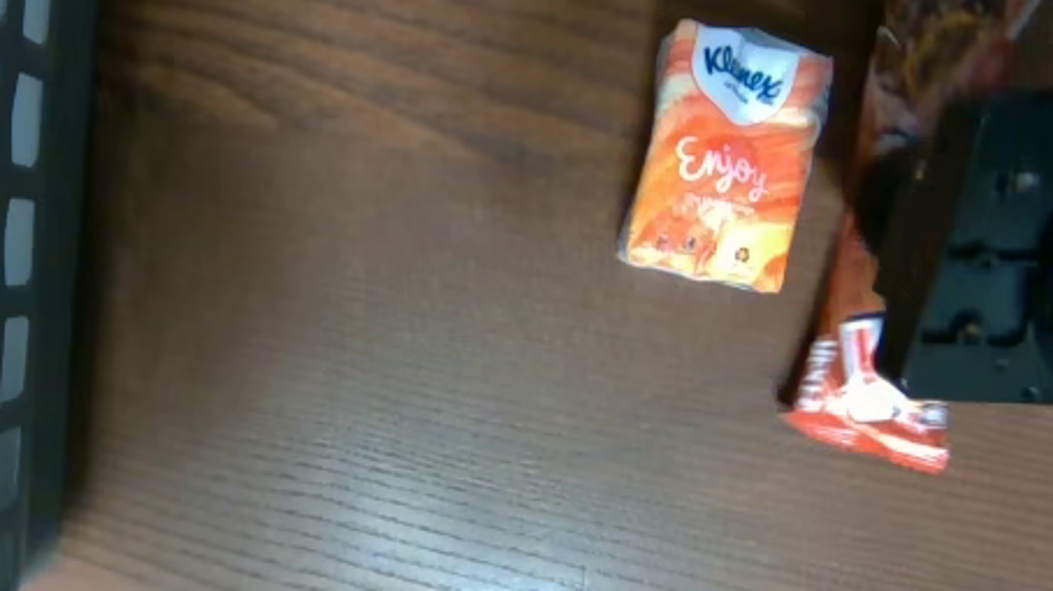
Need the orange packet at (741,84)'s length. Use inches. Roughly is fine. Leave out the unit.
3
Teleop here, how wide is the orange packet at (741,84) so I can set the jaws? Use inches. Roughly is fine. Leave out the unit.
2
